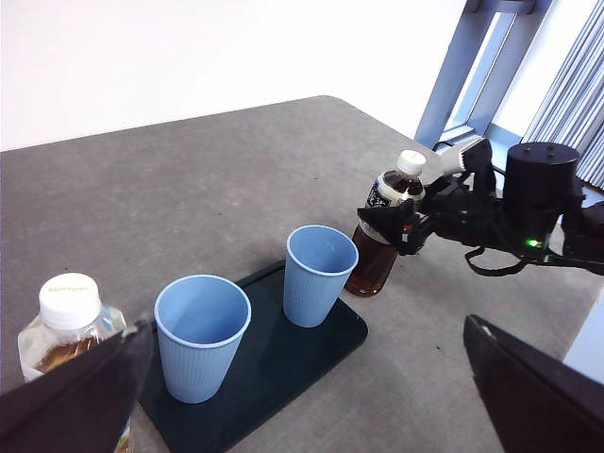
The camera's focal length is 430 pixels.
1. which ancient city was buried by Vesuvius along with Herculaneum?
Pompeii
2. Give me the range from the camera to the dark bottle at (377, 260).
56.5 cm
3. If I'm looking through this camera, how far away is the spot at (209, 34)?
82.2 cm
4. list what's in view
two cups, tray, two bottles, table, robot arm with gripper, window
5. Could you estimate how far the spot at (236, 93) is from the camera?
95.7 cm
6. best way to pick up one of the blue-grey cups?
grip the sides gently, keep it upright
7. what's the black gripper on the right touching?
a dark bottle with a white cap
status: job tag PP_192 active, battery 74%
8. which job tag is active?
PP_192
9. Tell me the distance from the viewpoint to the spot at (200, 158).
79.2 cm
